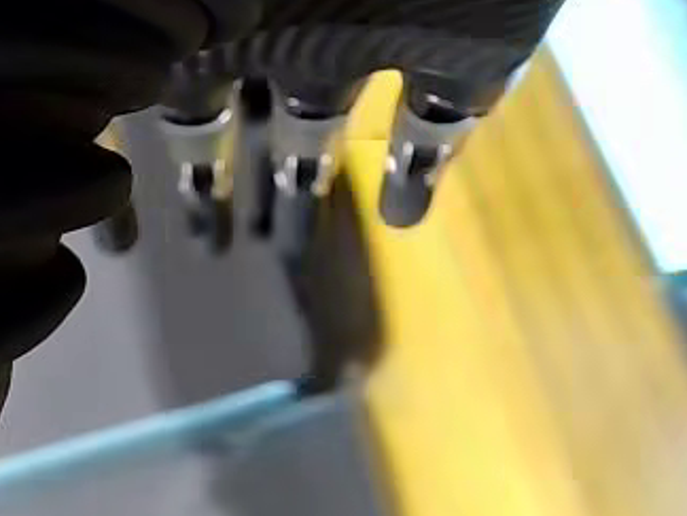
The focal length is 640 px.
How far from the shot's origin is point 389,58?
101 mm

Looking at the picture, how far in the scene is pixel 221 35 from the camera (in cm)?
7.2

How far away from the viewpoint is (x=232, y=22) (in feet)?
0.228

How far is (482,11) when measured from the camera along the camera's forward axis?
0.093 m

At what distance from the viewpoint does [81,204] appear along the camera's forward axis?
0.199 feet

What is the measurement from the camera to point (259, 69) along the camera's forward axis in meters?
0.097
